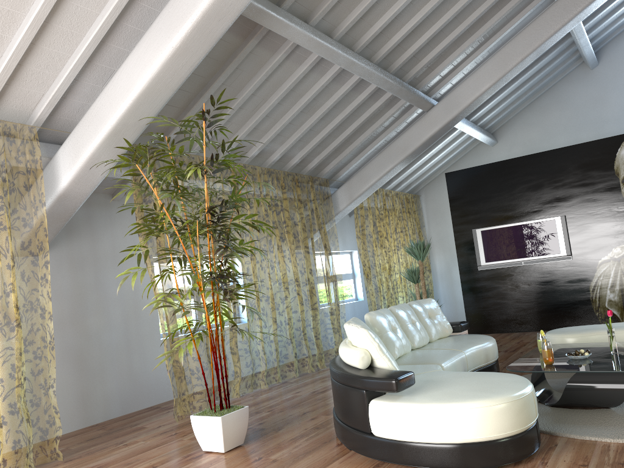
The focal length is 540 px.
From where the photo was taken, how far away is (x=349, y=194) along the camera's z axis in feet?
25.8

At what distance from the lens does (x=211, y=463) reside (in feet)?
11.7

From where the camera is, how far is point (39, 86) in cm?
410

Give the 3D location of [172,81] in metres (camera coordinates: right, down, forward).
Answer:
(-1.01, -1.10, 3.90)

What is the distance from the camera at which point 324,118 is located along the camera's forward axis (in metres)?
6.61

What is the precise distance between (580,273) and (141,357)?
5971 millimetres

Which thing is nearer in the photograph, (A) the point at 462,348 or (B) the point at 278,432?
(B) the point at 278,432

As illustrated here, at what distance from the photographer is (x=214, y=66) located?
15.9 feet

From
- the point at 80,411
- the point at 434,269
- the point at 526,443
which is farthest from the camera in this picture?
the point at 434,269

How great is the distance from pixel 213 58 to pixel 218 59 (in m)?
0.05

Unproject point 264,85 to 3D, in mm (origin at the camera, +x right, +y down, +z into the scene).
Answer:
(-482, -1502, 5448)

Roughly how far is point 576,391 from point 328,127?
4.25m

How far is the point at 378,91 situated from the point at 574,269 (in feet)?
12.5

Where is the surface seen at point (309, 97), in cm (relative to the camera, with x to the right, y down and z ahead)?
(-2, -150, 594)

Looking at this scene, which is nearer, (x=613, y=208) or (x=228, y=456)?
(x=228, y=456)

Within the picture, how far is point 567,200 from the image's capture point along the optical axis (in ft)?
25.4

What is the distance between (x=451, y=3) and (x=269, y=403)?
4597 millimetres

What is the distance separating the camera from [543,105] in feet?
31.2

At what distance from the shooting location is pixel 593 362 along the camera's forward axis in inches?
150

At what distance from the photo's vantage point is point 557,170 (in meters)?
7.81

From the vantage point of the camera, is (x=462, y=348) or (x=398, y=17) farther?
(x=398, y=17)

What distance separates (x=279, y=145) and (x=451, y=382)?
13.3 ft

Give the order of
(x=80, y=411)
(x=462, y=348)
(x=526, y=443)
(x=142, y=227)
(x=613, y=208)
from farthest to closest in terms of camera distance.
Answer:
(x=613, y=208), (x=80, y=411), (x=462, y=348), (x=142, y=227), (x=526, y=443)
